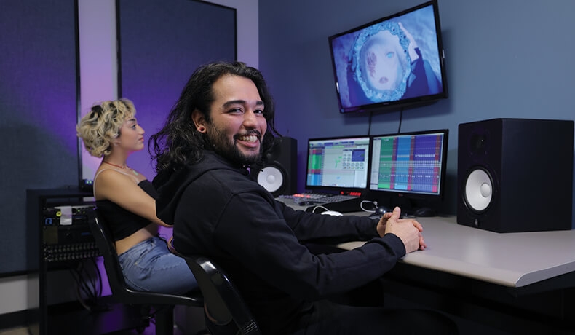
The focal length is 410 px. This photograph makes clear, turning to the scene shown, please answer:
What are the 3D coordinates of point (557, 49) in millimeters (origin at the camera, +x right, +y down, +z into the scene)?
(1037, -455, 1572)

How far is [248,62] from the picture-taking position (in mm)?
3389

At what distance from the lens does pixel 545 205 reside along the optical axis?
1413mm

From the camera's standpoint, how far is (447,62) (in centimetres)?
196

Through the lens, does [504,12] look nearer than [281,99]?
Yes

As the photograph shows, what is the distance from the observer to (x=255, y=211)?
93 centimetres

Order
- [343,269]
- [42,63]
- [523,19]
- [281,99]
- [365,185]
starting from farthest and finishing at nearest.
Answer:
[281,99] → [42,63] → [365,185] → [523,19] → [343,269]

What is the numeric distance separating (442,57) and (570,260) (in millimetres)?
1147

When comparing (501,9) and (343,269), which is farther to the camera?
(501,9)

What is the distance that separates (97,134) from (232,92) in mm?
1241

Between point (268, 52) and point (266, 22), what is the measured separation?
26 centimetres

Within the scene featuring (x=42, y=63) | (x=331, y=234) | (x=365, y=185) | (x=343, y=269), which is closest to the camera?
(x=343, y=269)

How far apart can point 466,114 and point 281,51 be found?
5.43 feet

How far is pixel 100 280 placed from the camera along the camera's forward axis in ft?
9.00

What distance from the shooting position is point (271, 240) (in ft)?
2.99

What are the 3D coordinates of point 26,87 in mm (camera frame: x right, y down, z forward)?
(-1602, -494, 2512)

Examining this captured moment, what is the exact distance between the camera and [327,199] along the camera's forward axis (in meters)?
2.07

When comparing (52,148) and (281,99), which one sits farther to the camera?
(281,99)

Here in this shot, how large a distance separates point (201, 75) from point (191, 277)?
78 cm

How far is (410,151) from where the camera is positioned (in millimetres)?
1916

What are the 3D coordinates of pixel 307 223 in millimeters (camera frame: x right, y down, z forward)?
(68, 192, 1391)

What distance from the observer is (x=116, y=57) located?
283 centimetres

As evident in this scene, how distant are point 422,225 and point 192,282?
3.01 ft
